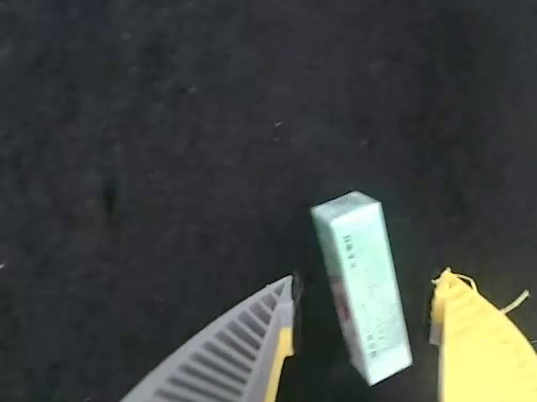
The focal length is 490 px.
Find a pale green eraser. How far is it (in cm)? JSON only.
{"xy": [363, 285], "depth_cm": 15.4}
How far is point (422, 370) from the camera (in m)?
0.20
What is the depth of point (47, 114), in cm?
12.5
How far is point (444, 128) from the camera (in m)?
0.18
